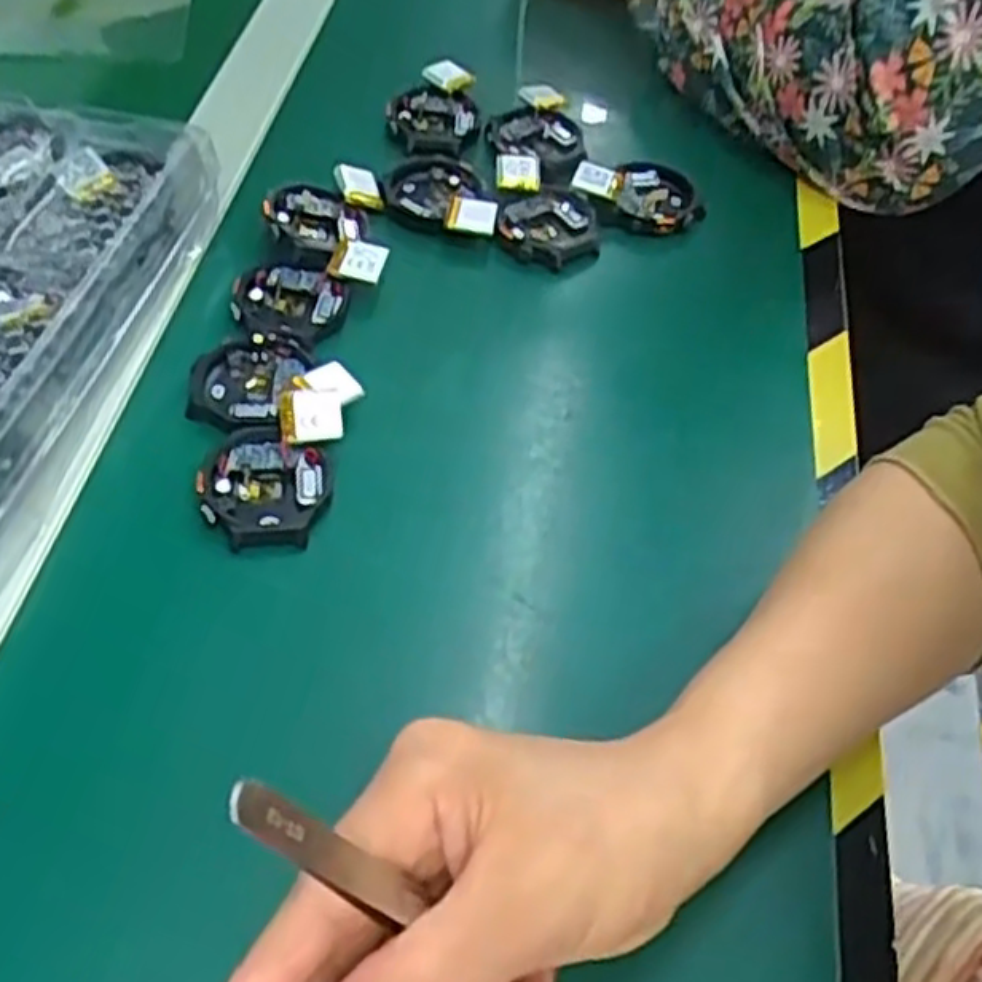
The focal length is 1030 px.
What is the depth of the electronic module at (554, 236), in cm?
49.3
